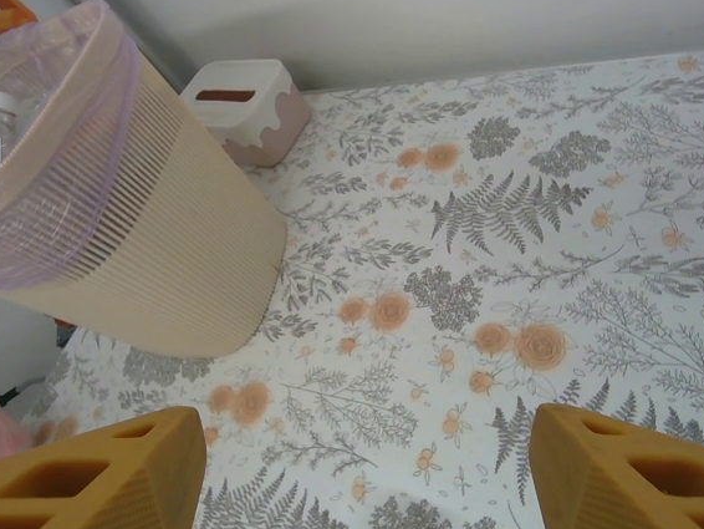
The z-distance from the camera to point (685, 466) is 7 centimeters.
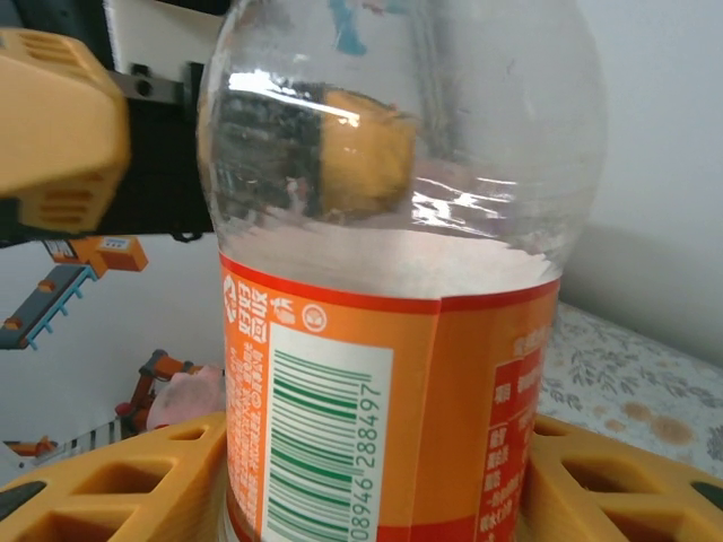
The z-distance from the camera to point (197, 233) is 19 centimeters.
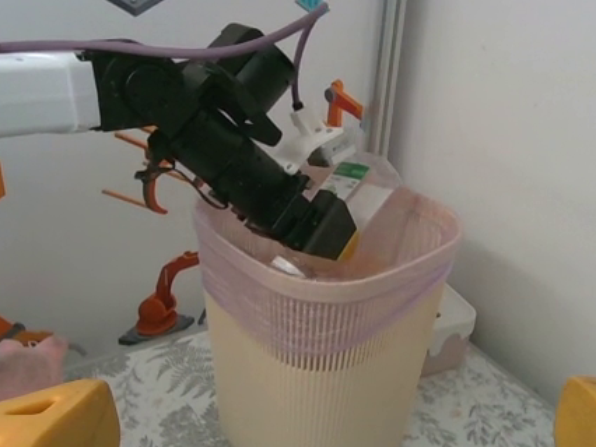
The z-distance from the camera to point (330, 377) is 52 centimeters.
